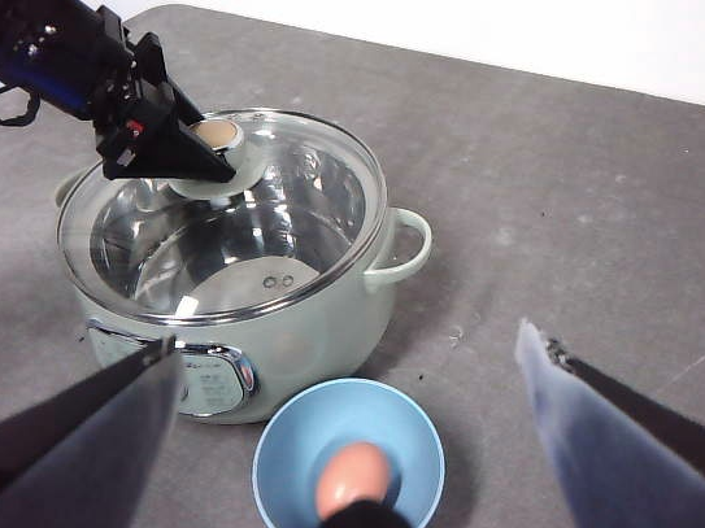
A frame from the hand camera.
Operator: the egg broader than 0.02 m
Robot: yes
Operator: What is the true length of the egg, not its size in pixels?
Robot: 0.051 m
Operator: closer to camera: the plate or the lid?
Robot: the plate
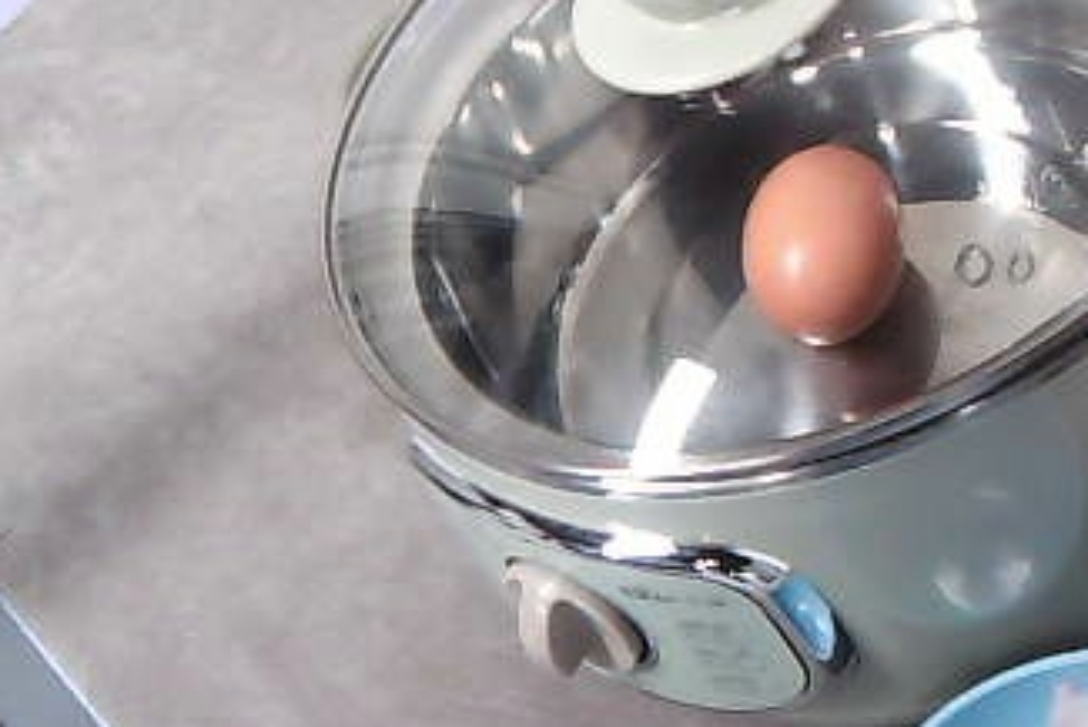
Operator: the brown egg broader than 0.055 m
Robot: no
Operator: closer to camera: the steamer or the brown egg?
Robot: the steamer
